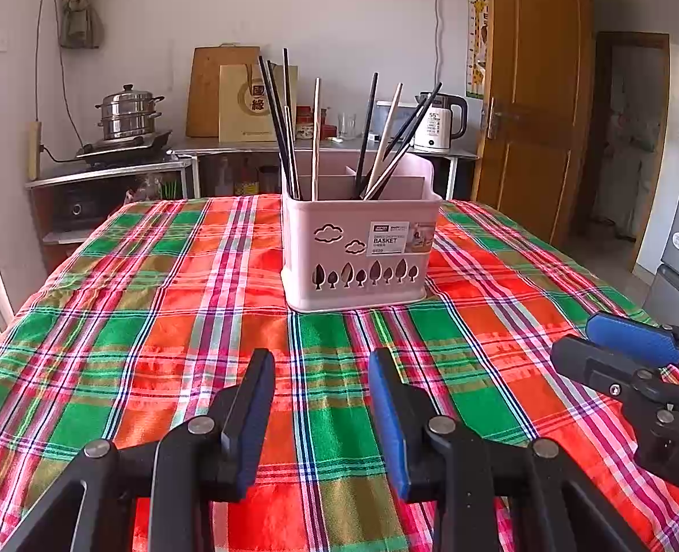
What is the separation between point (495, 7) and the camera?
1.026m

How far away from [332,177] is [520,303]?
24.8 cm

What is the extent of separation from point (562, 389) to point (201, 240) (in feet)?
1.529

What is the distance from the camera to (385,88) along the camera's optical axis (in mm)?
1541

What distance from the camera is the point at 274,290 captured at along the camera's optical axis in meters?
0.361

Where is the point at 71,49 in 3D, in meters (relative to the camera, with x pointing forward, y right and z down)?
(1.042, -1.260, -1.070)

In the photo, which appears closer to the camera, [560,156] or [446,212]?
[446,212]

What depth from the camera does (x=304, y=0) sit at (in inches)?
50.02

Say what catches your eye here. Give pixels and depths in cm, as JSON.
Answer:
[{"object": "pink utensil basket", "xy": [358, 255], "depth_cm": 32.6}]

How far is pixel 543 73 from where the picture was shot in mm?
1233

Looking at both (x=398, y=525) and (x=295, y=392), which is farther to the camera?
(x=295, y=392)

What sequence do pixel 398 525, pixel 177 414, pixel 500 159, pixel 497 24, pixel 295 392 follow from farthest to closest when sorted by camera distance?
pixel 500 159 > pixel 497 24 > pixel 295 392 > pixel 177 414 > pixel 398 525

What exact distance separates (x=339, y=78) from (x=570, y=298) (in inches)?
58.63

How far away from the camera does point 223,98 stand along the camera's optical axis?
3.878 feet

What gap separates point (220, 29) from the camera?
1265mm

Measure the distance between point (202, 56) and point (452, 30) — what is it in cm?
125.8

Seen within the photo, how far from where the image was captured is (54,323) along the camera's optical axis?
26.9cm

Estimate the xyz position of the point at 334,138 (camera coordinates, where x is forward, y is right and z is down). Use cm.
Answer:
(142.3, -2.0, -58.2)
